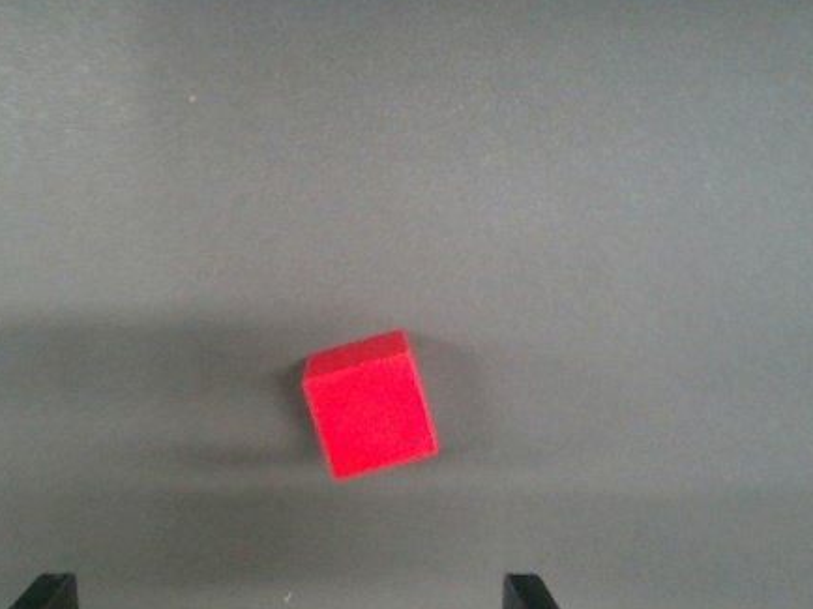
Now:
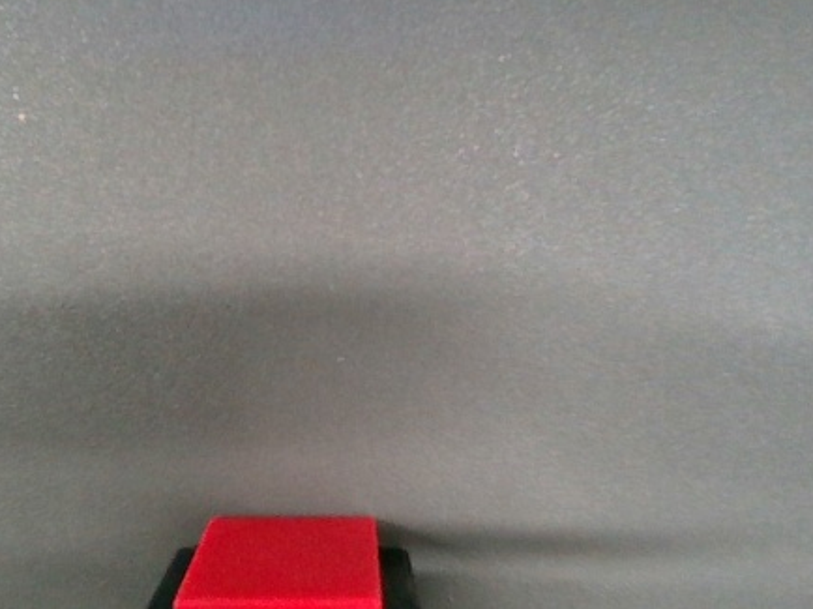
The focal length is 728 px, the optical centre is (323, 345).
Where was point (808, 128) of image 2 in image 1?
[646, 92]
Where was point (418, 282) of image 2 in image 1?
[425, 192]
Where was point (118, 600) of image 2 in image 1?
[252, 394]
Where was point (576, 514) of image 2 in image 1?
[523, 327]
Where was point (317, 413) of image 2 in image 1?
[369, 273]
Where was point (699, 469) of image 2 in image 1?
[594, 296]
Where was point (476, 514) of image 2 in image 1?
[464, 329]
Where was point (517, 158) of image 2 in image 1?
[480, 116]
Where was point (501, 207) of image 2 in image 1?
[472, 145]
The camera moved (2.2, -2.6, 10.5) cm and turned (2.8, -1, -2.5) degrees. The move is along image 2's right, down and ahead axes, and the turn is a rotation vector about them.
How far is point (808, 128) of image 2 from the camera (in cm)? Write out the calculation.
Same point in image 1: (646, 92)
Lens distortion: small
Corrected for the turn = (646, 92) rotated by (-2.8, 1, 2.5) degrees = (666, 144)
Disparity in x = 666 − 808 = -142 px
Pixels from centre = 666 − 323 = 343 px
Depth = (focal length × move right − pixels from centre × move ahead) ÷ disparity = (728 × 2.2 − 343 × 10.5) ÷ (-142) = (1601.6 − 3601.5) ÷ (-142) = -1999.9 ÷ (-142) = 14.1 cm
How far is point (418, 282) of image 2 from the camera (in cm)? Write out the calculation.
Same point in image 1: (425, 192)
Lens distortion: small
Corrected for the turn = (425, 192) rotated by (-2.8, 1, 2.5) degrees = (443, 233)
Disparity in y = 233 − 282 = -49 px
Pixels from centre = 233 − 345 = -112 px
Depth = (focal length × move down − pixels from centre × move ahead) ÷ disparity = (728 × (-2.6) − (-112) × 10.5) ÷ (-49) = (-1892.8 − (-1176)) ÷ (-49) = -716.8 ÷ (-49) = 14.6 cm
